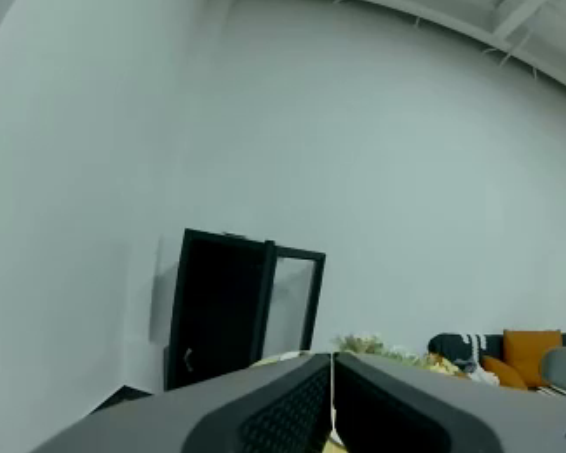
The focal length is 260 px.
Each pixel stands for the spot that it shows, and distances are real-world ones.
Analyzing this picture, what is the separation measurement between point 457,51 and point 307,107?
120.9 cm

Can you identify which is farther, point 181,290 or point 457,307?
point 457,307

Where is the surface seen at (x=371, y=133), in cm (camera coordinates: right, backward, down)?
(49.7, -140.2, -54.2)

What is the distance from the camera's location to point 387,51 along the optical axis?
1430 mm

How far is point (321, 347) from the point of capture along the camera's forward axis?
1.35 metres

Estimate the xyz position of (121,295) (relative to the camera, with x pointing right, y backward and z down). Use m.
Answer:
(-0.846, -1.275, 0.347)

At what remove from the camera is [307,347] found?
1.20 m

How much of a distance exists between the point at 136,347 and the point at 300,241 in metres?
1.07

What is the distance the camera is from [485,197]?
1339mm

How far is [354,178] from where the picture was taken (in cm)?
139.2

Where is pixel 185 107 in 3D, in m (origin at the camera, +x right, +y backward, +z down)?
(-0.576, -1.443, -0.682)

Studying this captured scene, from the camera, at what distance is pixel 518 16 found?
98.5cm

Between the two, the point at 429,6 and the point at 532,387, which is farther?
the point at 429,6

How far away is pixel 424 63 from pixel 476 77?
0.42 metres

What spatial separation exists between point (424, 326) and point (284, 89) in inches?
63.33

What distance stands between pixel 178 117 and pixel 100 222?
0.73 m

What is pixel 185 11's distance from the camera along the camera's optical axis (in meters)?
1.25

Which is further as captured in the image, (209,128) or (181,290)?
(209,128)

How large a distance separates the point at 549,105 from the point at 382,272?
1.99 metres

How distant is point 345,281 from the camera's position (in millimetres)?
1362

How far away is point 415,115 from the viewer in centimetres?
139.4
